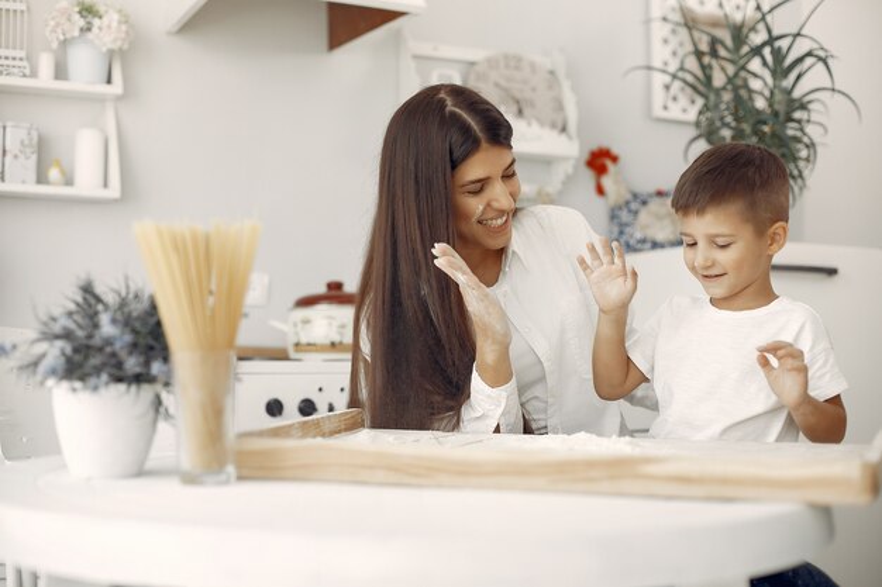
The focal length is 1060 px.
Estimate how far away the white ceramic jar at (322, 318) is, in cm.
268.8
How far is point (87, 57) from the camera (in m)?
2.832
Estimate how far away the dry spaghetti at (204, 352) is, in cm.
90.6
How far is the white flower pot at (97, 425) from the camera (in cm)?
100.8
